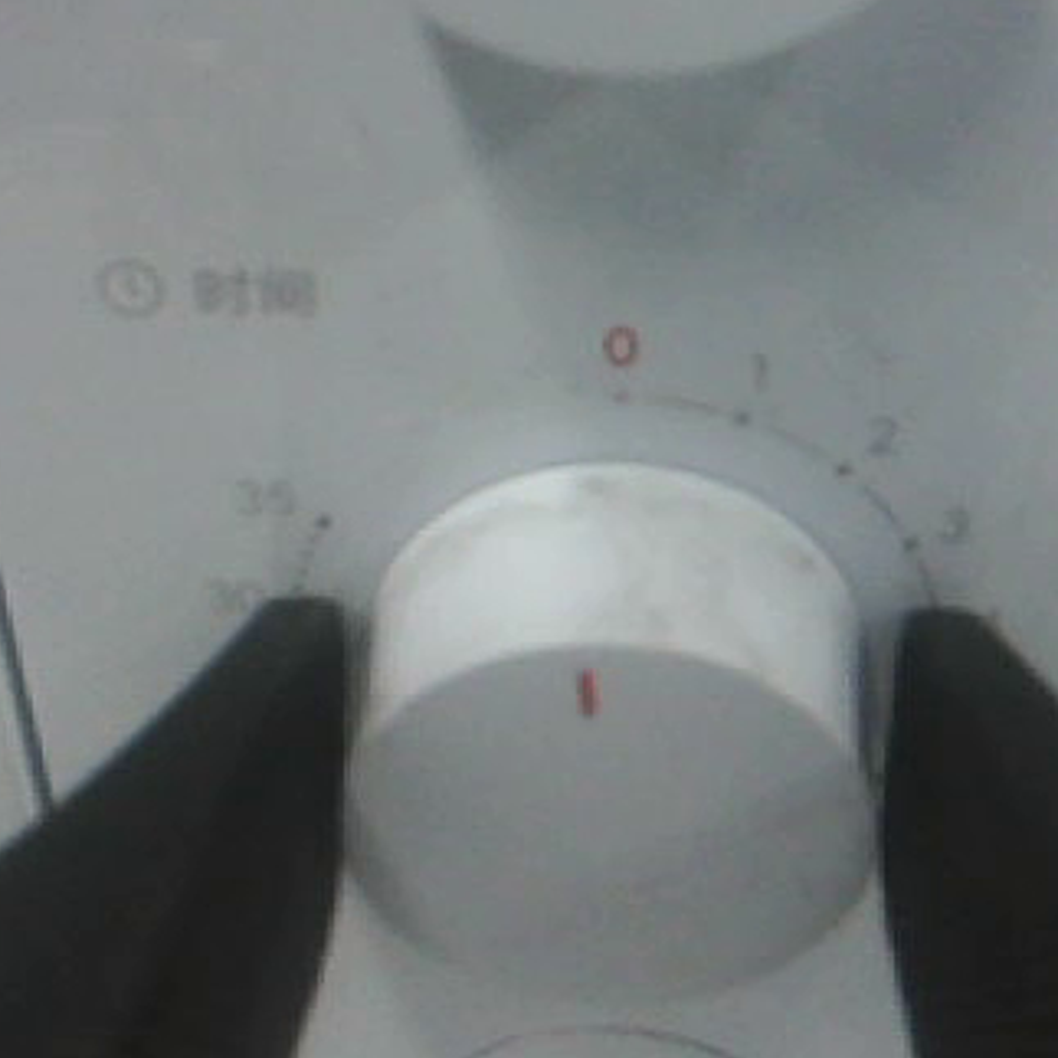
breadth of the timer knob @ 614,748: 3 cm.
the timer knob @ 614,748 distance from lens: 10 cm.
